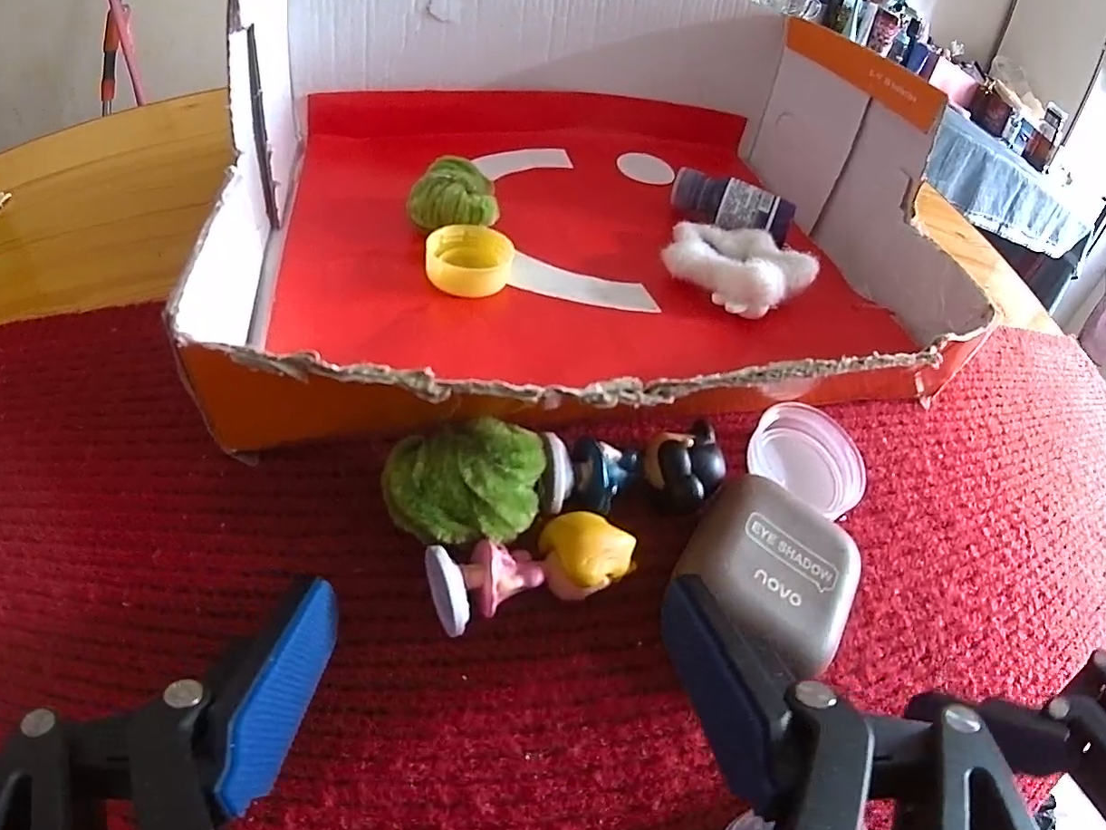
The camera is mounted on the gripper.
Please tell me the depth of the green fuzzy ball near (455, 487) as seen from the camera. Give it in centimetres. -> About 11.6 cm.
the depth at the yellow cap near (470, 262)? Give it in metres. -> About 0.191 m.
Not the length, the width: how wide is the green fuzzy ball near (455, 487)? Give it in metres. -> About 0.035 m.
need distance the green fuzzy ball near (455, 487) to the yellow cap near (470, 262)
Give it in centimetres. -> About 10.5 cm.
